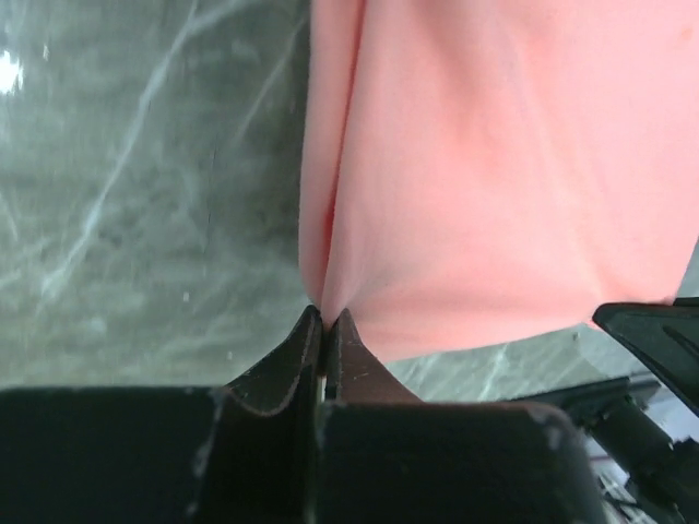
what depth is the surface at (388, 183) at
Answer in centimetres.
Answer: 16.3cm
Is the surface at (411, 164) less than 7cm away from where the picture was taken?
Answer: Nope
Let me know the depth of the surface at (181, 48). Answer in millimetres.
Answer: 126mm
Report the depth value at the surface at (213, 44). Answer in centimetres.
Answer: 12.9cm
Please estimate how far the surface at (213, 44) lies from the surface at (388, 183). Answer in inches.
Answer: 3.0in
